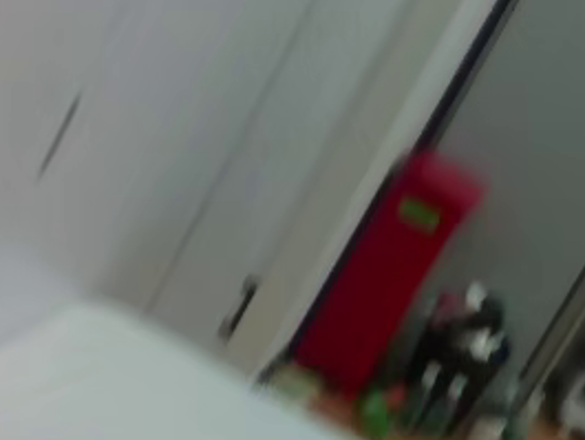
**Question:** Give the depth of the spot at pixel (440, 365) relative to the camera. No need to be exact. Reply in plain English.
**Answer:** 4.2 m.

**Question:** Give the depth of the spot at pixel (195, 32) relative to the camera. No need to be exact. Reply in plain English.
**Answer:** 0.8 m.

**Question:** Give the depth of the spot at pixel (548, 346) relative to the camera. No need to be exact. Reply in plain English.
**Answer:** 4.3 m.

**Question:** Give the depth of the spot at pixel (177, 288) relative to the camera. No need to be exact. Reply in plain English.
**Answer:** 1.2 m.

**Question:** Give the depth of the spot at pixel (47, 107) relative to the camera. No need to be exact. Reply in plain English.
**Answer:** 0.6 m.

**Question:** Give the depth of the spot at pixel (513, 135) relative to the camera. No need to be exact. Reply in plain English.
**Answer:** 4.1 m.

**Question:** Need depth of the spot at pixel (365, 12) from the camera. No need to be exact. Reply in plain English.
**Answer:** About 1.4 m.

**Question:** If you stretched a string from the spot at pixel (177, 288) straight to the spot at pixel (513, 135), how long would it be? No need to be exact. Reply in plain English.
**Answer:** Looks like 3.0 m.

